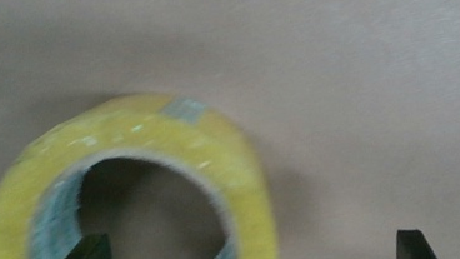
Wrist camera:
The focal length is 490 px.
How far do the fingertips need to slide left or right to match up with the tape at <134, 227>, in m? 0.058 m left.
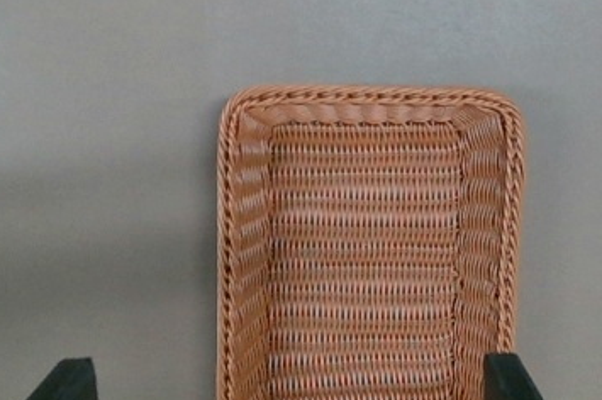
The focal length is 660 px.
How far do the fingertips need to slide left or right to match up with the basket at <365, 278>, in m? 0.042 m right.
